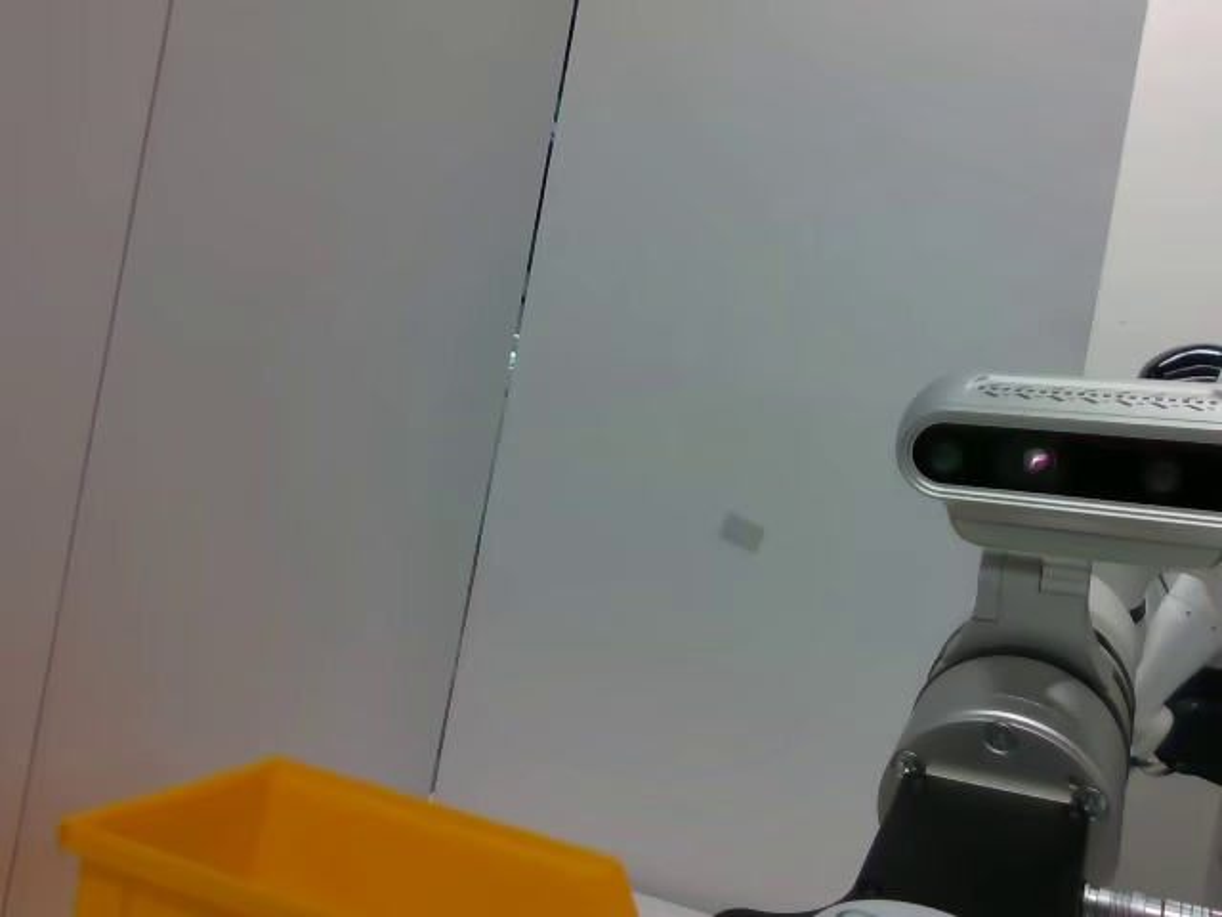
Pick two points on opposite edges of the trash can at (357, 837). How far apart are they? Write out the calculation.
Real size ~ 19.7 cm
Edges: (58, 837), (547, 837)
Size in the image = 547 - 58 = 489 px
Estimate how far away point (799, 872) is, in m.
0.80
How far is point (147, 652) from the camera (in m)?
0.56
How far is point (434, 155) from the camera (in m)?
0.72
